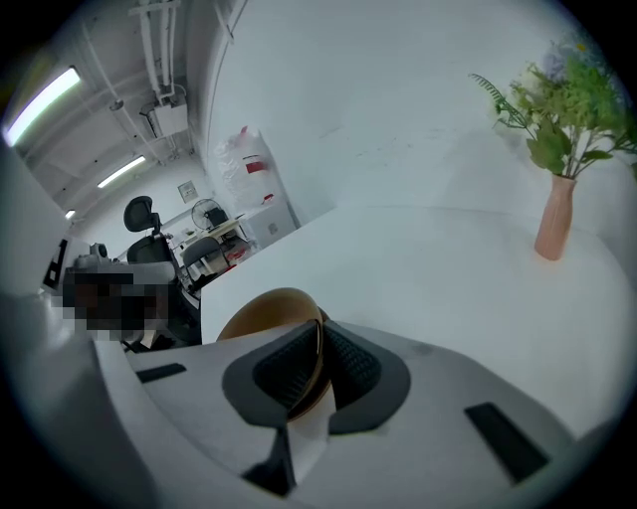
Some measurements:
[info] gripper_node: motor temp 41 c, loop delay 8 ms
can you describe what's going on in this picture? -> a gripper with dark, textured fingers is holding a brownish bowl-like item by a white table. a vase of flowers and leaves stands on the table, and behind it there's an office area with chairs, a fan and ceiling lights. part of the left side has been pixelated.
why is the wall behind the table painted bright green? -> it isn't green, the wall behind the table is white.
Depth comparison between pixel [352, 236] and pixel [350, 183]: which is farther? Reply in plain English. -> From the camera's viewpoint, the farther of pixel [352, 236] and pixel [350, 183] is pixel [350, 183].
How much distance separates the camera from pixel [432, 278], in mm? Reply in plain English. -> The range from the camera to pixel [432, 278] is 187 millimeters.
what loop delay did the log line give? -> the loop delay was 8 ms.
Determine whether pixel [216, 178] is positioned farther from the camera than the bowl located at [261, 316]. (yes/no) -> Yes
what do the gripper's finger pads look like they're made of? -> they look like black rubber or soft plastic with a textured surface.
